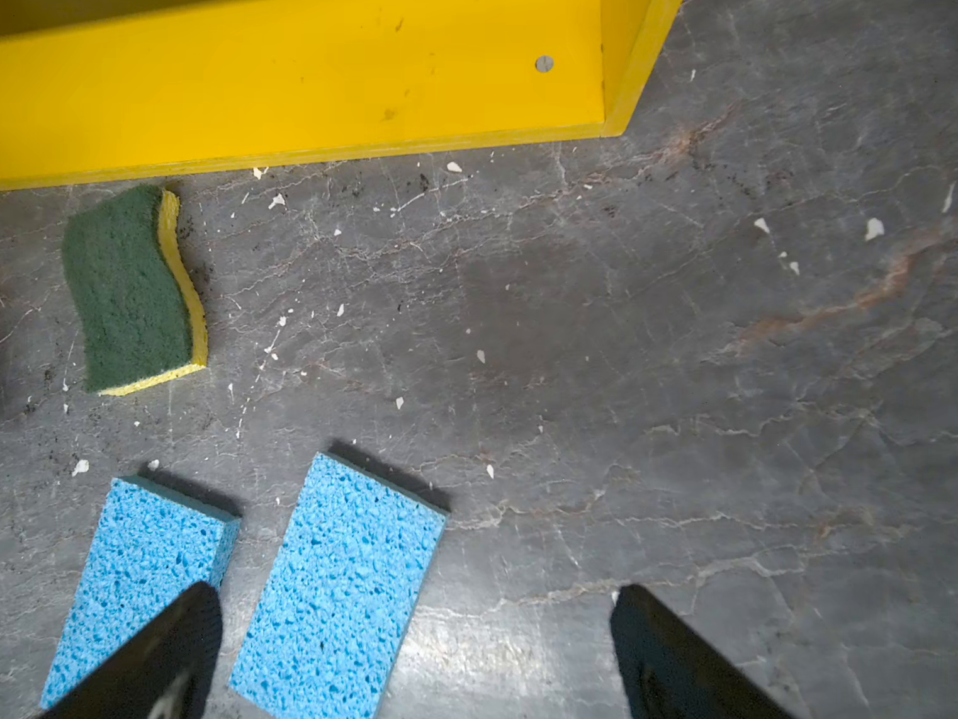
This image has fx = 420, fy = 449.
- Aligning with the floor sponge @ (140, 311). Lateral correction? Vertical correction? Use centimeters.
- 16.5 cm to the left, 0.3 cm up.
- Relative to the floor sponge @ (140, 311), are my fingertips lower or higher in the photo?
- Lower.
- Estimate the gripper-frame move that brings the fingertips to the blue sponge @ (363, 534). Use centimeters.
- 3.2 cm to the left, 8.1 cm down, 9.2 cm forward.
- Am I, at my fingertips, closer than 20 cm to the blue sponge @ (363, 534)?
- Yes.
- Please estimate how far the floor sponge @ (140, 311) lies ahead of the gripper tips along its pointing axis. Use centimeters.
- 16.7 cm.
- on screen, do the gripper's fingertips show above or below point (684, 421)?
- Below.
